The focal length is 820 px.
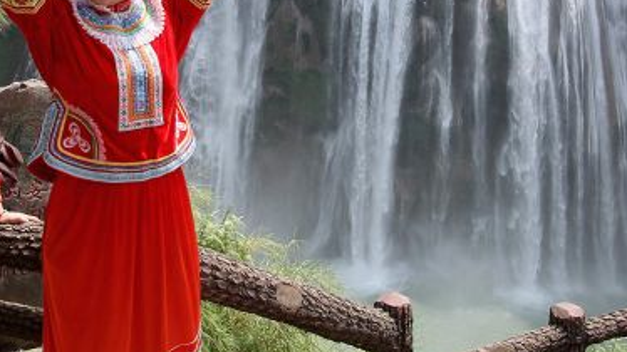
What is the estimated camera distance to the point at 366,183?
43.7 ft

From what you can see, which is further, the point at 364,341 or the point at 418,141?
the point at 418,141

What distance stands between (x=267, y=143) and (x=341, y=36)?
7.25 feet

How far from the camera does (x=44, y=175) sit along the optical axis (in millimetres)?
2115

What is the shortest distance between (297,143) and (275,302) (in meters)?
11.0

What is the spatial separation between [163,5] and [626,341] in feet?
28.9

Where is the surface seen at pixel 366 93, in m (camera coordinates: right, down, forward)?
(0.86, -1.36, 13.29)

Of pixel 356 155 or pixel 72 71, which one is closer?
pixel 72 71

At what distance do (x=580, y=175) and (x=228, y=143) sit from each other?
5731mm

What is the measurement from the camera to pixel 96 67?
6.30ft

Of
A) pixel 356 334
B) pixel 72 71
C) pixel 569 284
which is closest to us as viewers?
pixel 72 71

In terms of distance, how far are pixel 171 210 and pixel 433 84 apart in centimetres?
1145

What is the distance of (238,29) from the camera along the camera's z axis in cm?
1379

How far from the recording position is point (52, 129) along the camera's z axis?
200cm

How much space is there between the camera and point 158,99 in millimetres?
1996

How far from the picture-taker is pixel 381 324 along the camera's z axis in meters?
3.33

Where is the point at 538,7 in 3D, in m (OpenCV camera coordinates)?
(3.69, -2.76, 13.31)

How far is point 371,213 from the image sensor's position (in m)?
13.3

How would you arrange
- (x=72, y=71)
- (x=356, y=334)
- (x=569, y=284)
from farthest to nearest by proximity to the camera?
(x=569, y=284)
(x=356, y=334)
(x=72, y=71)

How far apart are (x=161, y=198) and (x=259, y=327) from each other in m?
3.08

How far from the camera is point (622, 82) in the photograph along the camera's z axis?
13.5 meters

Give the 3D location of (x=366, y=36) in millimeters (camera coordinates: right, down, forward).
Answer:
(859, -2285, 13212)

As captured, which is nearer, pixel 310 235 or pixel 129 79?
pixel 129 79
